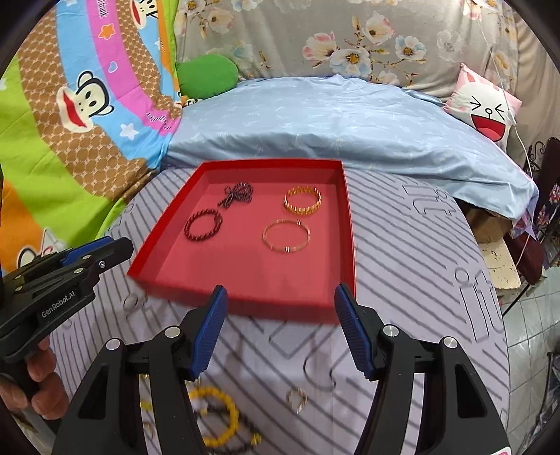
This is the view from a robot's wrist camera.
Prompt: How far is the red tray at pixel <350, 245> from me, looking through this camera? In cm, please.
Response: Approx. 20.8 cm.

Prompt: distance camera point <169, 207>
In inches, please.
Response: Approx. 10.9 in.

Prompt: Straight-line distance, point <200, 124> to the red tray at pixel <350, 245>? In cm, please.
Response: Approx. 57.1 cm.

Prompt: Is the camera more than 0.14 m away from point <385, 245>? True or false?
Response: True.

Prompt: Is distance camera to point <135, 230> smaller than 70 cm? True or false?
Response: True.

